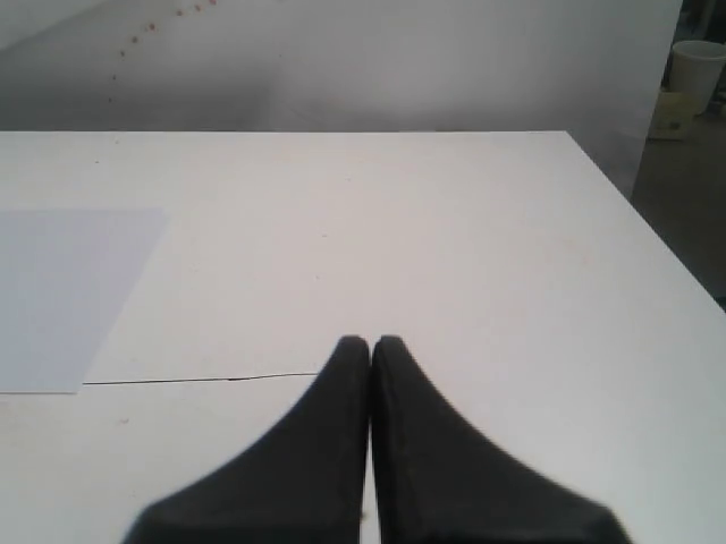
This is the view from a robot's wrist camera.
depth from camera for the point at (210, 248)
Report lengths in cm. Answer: roughly 46.5 centimeters
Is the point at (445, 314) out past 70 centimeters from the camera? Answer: nope
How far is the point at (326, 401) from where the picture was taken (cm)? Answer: roughly 8.6 centimeters
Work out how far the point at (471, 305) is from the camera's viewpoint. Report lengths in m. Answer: roughly 0.411 meters
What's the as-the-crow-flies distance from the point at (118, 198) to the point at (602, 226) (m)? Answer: roughly 0.448 meters
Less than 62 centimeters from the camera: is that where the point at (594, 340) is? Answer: yep
